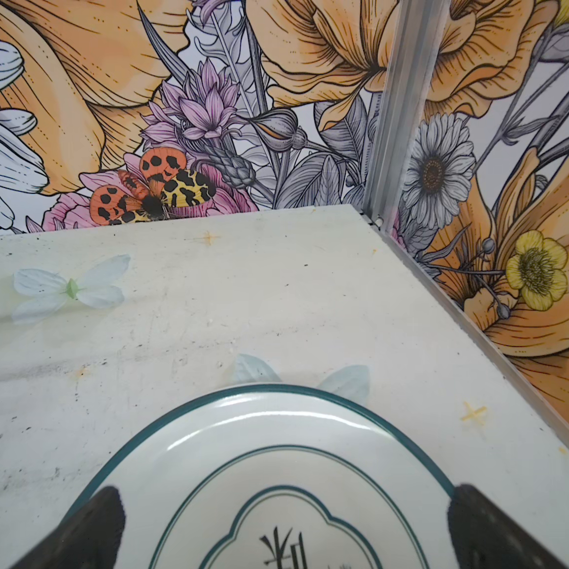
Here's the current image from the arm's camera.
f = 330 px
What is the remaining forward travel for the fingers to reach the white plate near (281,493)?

About 0.045 m

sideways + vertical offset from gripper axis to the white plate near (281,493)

0.001 m left / 0.056 m down

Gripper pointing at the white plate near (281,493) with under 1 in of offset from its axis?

No

